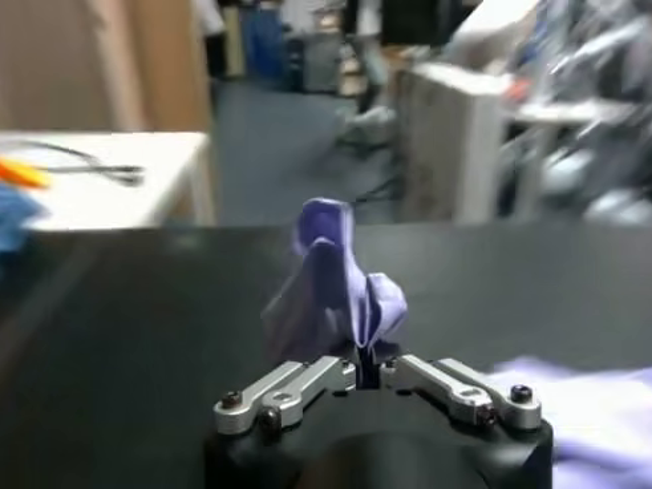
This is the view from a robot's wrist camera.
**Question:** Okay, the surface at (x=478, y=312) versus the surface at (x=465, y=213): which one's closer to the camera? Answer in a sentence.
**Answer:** Comparing how far the surface at (x=478, y=312) and the surface at (x=465, y=213) are from the camera, the nearer is the surface at (x=478, y=312).

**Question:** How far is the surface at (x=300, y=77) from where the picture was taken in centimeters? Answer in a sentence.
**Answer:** The surface at (x=300, y=77) lies at roughly 634 centimetres from the camera.

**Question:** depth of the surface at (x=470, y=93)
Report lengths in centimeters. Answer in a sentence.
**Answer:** The camera is separated from the surface at (x=470, y=93) by 126 centimetres.

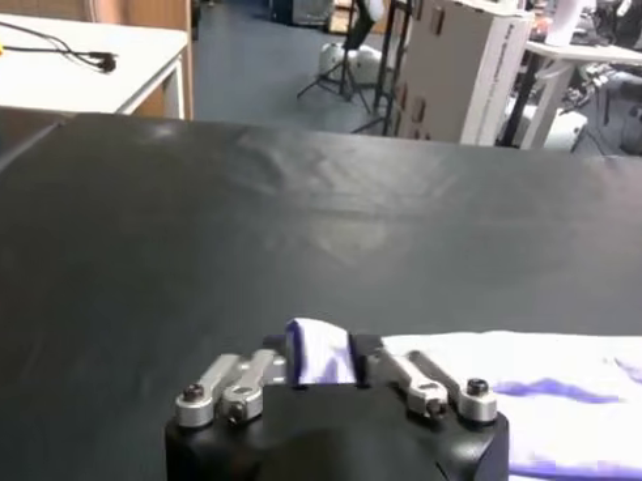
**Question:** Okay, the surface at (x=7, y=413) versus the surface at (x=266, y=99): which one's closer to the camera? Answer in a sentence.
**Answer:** Comparing how far the surface at (x=7, y=413) and the surface at (x=266, y=99) are from the camera, the nearer is the surface at (x=7, y=413).

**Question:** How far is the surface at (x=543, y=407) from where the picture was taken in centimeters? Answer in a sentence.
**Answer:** The surface at (x=543, y=407) lies at roughly 25 centimetres from the camera.

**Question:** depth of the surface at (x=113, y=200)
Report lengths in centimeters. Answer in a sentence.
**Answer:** The camera is separated from the surface at (x=113, y=200) by 36 centimetres.

